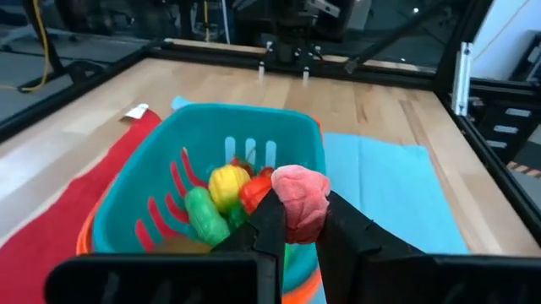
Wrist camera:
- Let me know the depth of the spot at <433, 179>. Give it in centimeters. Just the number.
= 38.4
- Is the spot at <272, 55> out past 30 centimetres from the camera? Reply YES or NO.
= YES
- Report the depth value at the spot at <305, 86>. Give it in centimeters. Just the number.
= 62.4
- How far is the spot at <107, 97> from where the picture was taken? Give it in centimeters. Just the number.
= 52.7
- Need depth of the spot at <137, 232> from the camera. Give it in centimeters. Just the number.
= 22.9
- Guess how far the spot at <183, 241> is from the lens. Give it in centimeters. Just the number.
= 24.4
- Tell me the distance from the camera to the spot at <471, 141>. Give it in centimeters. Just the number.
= 48.2
